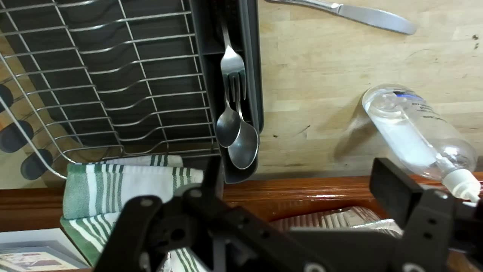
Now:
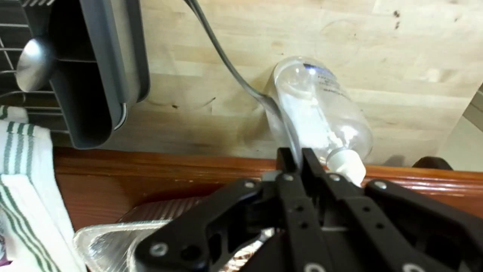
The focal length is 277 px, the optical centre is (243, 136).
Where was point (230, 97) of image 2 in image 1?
[322, 123]
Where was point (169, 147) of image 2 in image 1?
[269, 169]
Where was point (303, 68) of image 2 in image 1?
[394, 96]
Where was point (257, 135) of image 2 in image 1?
[346, 152]
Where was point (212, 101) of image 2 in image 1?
[307, 128]
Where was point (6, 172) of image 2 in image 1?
hidden
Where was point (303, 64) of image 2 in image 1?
[393, 92]
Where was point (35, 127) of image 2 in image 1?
[191, 170]
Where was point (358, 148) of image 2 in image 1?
[467, 165]
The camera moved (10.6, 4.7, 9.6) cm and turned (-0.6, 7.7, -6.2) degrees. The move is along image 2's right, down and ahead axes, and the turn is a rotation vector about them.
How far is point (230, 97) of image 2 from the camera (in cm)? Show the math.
In image 1: (322, 123)
Lens distortion: small
With the camera's turn undone = (322, 123) rotated by (0.6, -7.7, 6.2) degrees = (284, 127)
Disparity in x = 284 - 230 = 54 px
Pixels from centre = 284 - 243 = 41 px
Depth = (focal length · move right - pixels from centre · move ahead) / disparity = (277 · 10.6 - 41 · 9.6) / 54 = (2936.2 - 393.6) / 54 = 2542.6 / 54 = 47.1 cm
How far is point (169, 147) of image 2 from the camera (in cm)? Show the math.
In image 1: (269, 169)
Lens distortion: small
With the camera's turn undone = (269, 169) rotated by (0.6, -7.7, 6.2) degrees = (228, 167)
Disparity in x = 228 - 169 = 59 px
Pixels from centre = 228 - 243 = -15 px
Depth = (focal length · move right - pixels from centre · move ahead) / disparity = (277 · 10.6 - (-15) · 9.6) / 59 = (2936.2 - (-144)) / 59 = 3080.2 / 59 = 52.2 cm
